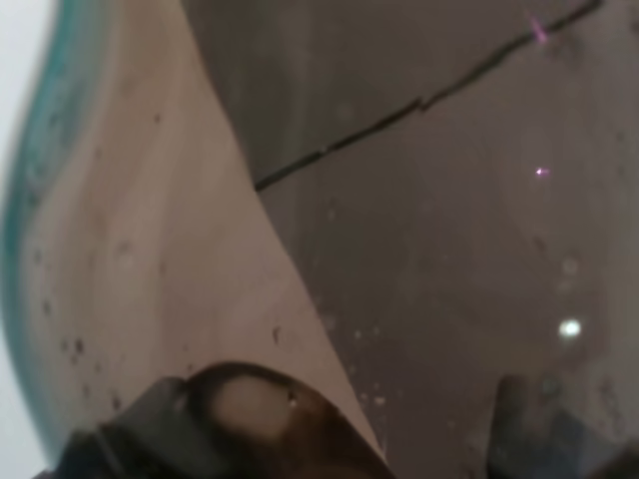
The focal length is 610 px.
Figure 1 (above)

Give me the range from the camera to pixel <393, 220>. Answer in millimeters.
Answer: 292 millimeters.
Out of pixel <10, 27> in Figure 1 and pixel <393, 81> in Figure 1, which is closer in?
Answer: Pixel <10, 27> in Figure 1.
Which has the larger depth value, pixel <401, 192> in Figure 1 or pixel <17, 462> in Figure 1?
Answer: Pixel <401, 192> in Figure 1.
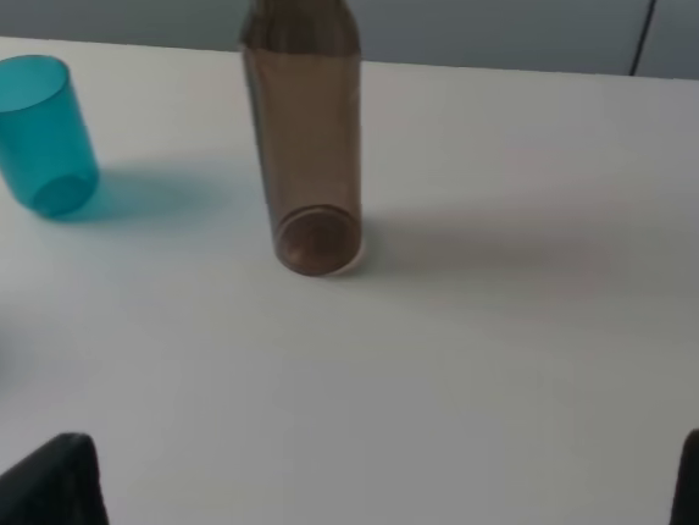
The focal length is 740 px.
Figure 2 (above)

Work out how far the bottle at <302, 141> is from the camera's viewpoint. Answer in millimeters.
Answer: 402 millimeters.
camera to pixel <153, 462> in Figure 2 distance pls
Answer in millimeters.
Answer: 408 millimeters.
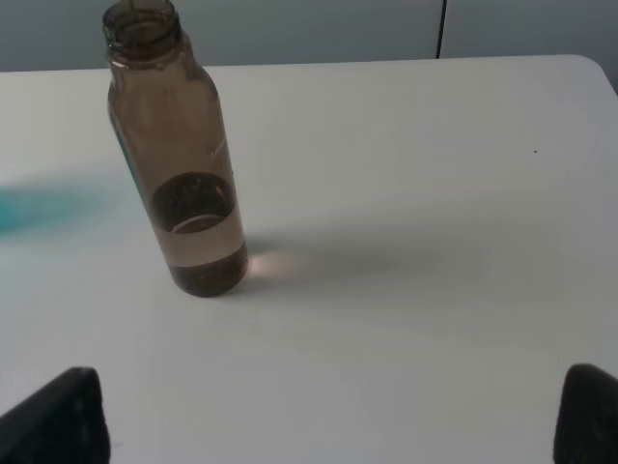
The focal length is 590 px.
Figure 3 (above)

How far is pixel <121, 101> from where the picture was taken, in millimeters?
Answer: 307 millimeters.
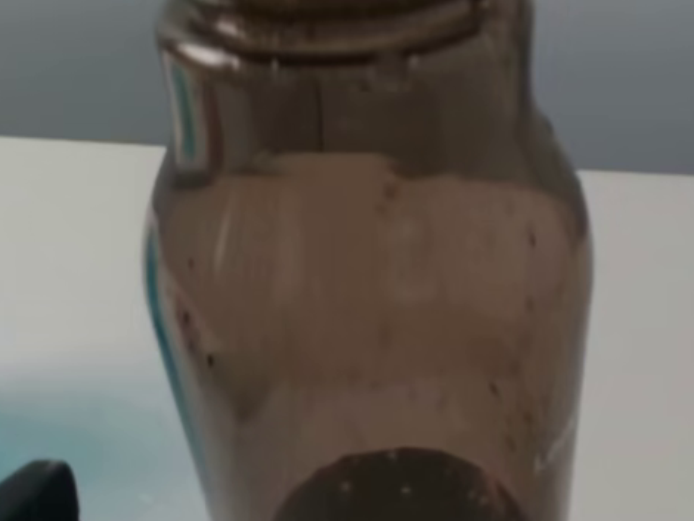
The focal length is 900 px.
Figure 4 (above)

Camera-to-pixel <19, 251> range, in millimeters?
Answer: 405 millimeters.
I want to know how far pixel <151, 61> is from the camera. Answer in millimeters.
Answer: 600 millimeters.
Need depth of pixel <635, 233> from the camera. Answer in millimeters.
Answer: 386 millimeters.
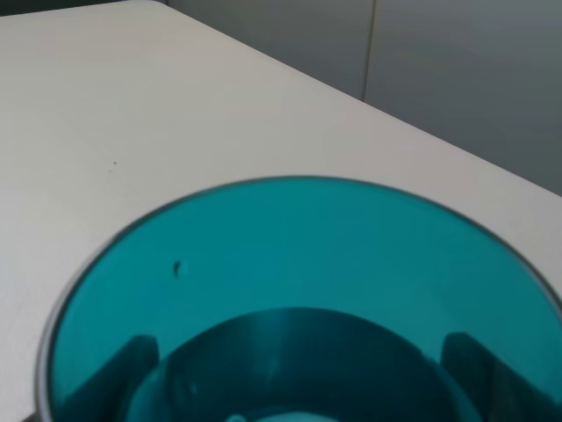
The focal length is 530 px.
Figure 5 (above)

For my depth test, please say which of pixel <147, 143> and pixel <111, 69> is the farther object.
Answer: Pixel <111, 69>.
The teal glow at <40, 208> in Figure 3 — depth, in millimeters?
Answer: 512 millimeters.
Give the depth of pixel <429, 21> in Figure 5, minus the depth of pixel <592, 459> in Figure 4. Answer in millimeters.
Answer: 114 millimeters.
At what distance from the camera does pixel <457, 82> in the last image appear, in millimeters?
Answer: 408 millimeters.
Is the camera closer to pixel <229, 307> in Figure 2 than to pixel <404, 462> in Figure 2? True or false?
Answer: False.
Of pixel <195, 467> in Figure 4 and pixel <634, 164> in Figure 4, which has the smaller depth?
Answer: Pixel <195, 467> in Figure 4.
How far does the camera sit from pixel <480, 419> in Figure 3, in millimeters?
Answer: 380 millimeters.
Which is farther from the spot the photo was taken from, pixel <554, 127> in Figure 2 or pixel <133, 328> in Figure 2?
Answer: Pixel <554, 127> in Figure 2.
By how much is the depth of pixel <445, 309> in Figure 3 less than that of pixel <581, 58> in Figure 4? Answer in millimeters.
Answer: 74 millimeters.
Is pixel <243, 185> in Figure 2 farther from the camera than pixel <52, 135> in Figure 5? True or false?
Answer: True.
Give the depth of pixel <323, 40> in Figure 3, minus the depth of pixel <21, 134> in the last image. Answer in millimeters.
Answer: 452 millimeters.
